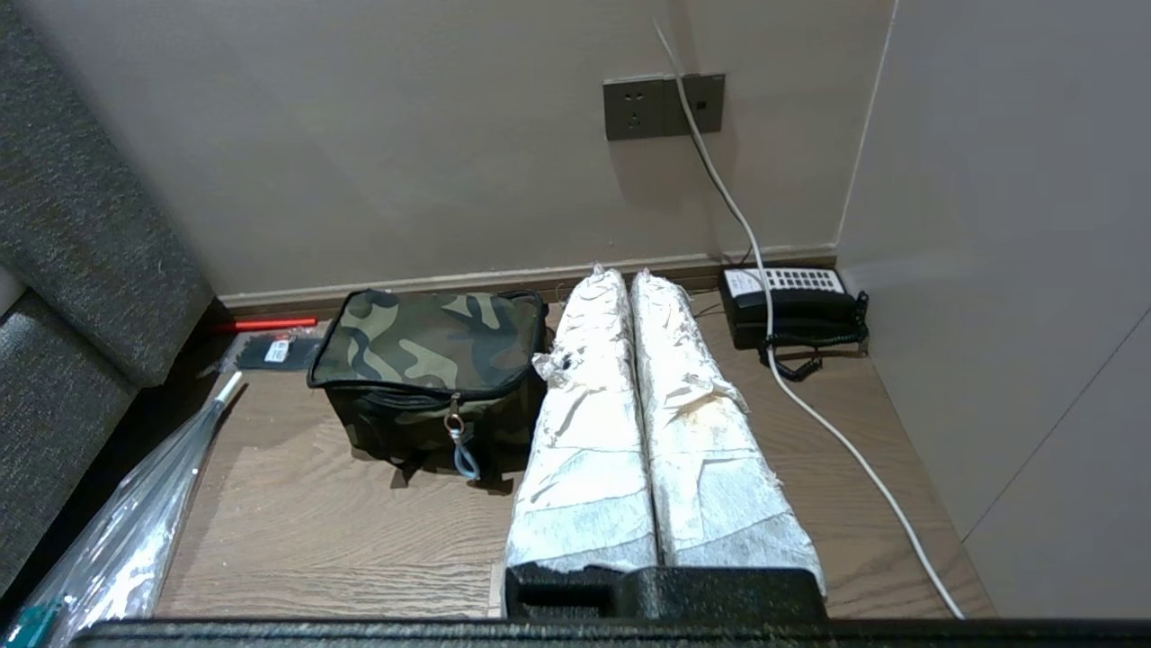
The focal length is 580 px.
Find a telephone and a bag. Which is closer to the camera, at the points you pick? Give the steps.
Telephone: pixel (816, 322), depth ≈ 94.1 cm
Bag: pixel (421, 370), depth ≈ 78.9 cm
Compare the depths: 78.9 < 94.1
Closer: bag
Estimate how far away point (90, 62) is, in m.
0.798
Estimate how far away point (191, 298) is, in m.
0.995
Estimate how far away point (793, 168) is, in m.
0.935
